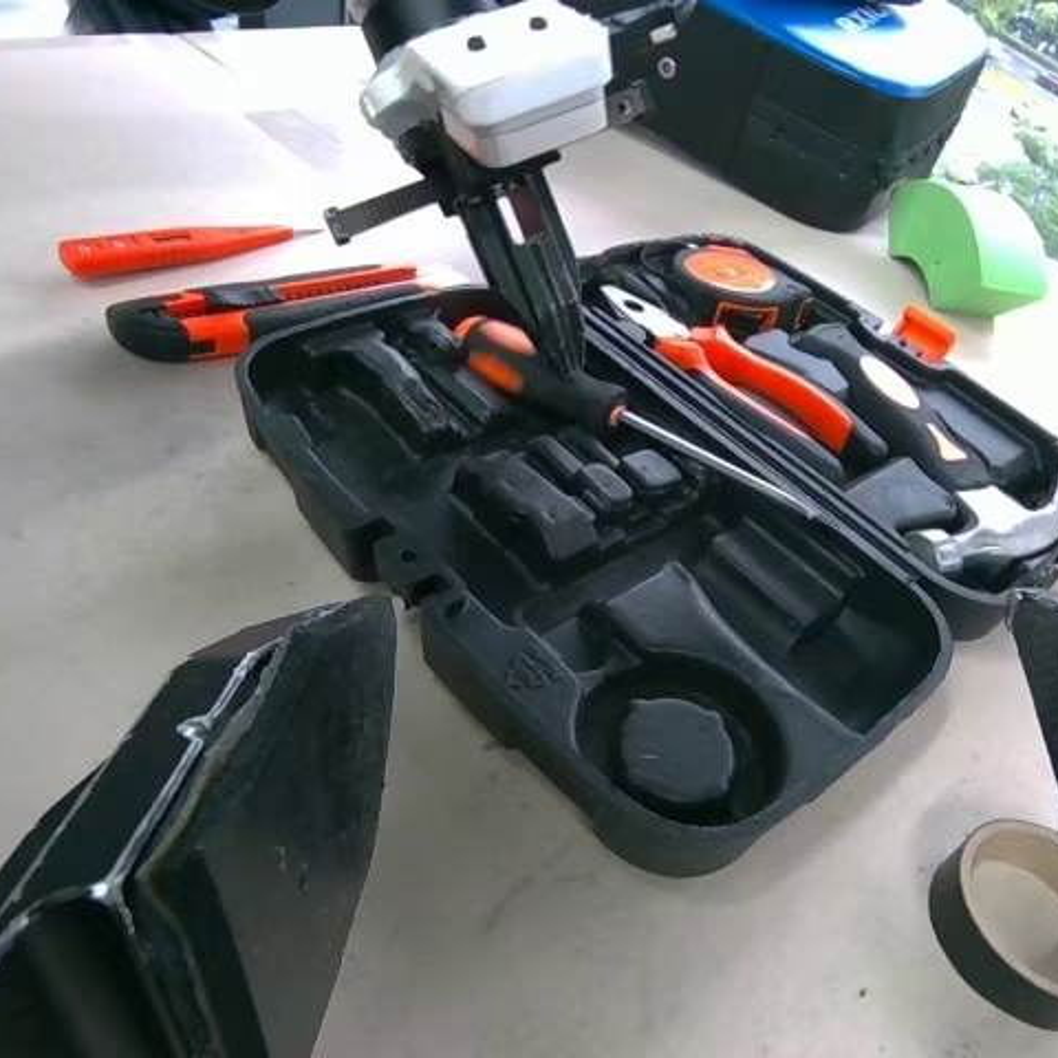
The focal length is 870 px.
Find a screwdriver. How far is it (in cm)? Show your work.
Position in the image: (162, 247)
Edge pixels: (63, 260), (307, 234)
Apparent size = sqrt((307 - 63)^2 + (260 - 234)^2) = 245 px
Real size: about 11.0 cm
Depth = focal length * real size / apparent size = 870 * 11.0 / 245 = 39.1 cm
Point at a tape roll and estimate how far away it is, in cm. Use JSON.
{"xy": [1048, 1003], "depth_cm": 21.8}
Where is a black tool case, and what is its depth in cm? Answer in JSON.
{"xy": [691, 651], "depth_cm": 25.7}
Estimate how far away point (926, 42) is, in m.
0.542
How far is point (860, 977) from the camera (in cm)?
22.1
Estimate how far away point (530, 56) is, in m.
0.238
